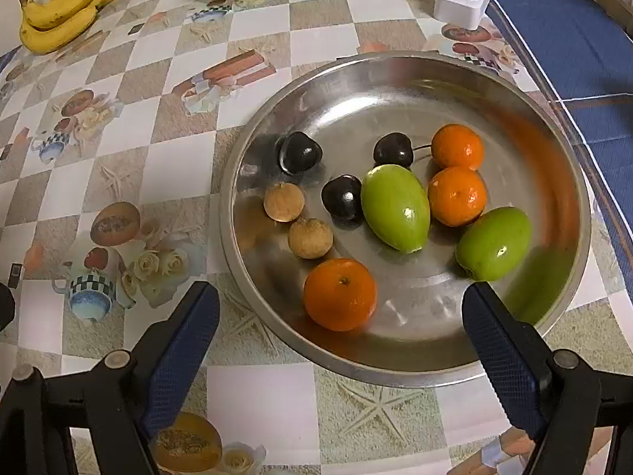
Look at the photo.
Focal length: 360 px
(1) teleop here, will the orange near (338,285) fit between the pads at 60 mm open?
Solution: Yes
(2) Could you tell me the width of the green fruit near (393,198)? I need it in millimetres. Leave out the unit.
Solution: 38
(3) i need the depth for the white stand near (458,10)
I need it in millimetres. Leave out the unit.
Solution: 322
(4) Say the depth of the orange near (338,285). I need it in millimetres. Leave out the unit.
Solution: 182
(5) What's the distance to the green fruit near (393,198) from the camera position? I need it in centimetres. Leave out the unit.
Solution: 20.4
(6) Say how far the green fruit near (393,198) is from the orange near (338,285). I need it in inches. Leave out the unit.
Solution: 2.3
